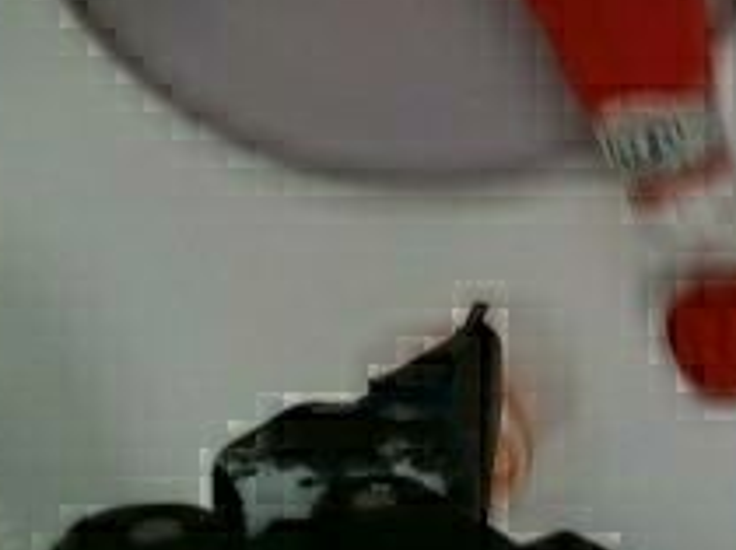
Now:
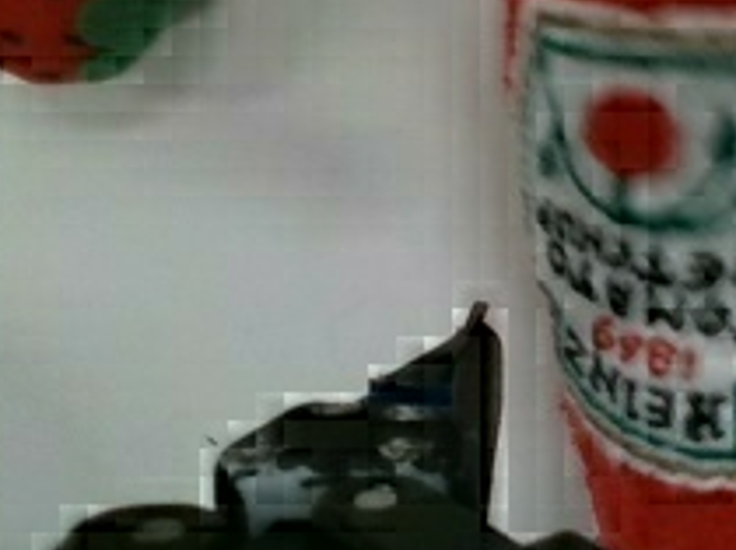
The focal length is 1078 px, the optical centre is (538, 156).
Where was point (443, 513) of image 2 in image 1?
on the gripper
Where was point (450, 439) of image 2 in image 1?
on the gripper
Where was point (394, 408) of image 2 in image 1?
on the gripper
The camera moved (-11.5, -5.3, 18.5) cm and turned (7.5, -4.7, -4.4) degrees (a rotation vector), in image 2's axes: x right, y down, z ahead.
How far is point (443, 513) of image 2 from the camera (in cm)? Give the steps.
Match in image 1: it moves with the camera, so can't triangulate
Depth ≈ 10.0 cm
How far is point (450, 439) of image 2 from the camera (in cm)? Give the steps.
Match in image 1: it moves with the camera, so can't triangulate
Depth ≈ 11.7 cm
